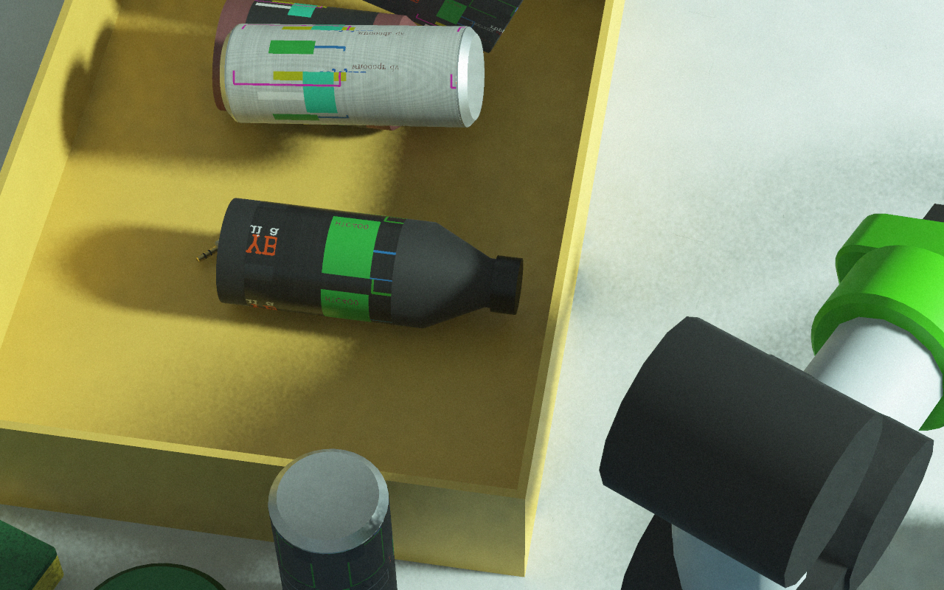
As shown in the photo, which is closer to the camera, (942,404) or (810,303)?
(942,404)

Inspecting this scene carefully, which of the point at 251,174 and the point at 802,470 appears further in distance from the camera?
the point at 251,174

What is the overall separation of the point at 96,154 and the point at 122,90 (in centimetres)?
4.9

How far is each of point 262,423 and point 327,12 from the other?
241 mm

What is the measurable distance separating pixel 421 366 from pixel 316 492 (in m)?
0.207

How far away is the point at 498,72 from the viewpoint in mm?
1294

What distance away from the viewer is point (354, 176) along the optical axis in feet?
4.100

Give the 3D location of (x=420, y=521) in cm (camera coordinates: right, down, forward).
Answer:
(-2.5, 10.9, 107.4)

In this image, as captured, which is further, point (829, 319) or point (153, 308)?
point (153, 308)

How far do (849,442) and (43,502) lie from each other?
1.646ft

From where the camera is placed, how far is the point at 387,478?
104.9cm

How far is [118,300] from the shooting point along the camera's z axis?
47.32 inches

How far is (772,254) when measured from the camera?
121.7 centimetres

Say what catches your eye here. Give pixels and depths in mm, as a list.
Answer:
- can (352, 74): 1163 mm

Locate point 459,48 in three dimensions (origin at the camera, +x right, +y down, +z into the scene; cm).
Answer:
(-0.7, -12.8, 115.5)

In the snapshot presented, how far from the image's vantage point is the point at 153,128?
4.176 feet

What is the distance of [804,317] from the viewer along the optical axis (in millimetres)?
1192

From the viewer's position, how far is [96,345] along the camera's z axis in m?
1.185
